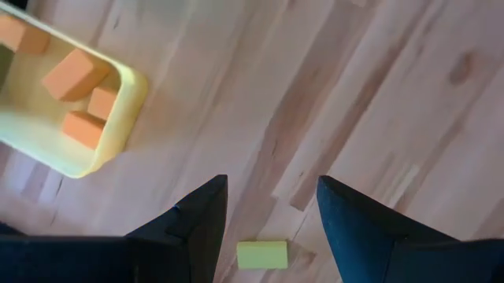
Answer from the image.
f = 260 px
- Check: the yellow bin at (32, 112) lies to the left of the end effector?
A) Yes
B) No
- A
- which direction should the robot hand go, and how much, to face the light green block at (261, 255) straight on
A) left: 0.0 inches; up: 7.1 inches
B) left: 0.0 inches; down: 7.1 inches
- B
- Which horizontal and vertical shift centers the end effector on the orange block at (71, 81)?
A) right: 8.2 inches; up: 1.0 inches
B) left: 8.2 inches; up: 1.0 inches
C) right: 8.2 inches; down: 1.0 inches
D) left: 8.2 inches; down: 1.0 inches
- B
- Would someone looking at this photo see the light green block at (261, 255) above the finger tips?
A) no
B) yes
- A
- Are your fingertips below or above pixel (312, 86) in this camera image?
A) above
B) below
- B
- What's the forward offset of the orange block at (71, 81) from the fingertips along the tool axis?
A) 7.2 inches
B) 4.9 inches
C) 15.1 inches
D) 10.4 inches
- A
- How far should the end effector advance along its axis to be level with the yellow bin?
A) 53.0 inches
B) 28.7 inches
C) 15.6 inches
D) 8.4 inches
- D
